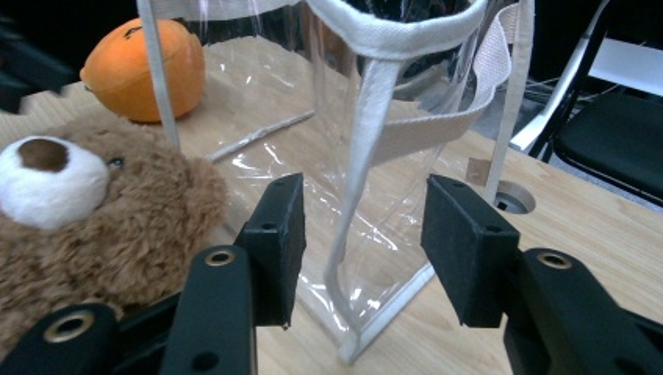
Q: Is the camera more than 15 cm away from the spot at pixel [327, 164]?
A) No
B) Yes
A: B
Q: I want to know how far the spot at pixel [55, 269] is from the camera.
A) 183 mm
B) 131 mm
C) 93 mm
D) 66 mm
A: A
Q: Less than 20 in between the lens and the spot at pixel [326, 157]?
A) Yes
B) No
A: A
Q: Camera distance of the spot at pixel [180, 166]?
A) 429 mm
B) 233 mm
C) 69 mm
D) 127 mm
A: B
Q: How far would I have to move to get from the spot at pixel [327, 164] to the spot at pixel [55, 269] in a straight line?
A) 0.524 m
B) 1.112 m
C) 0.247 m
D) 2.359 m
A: C
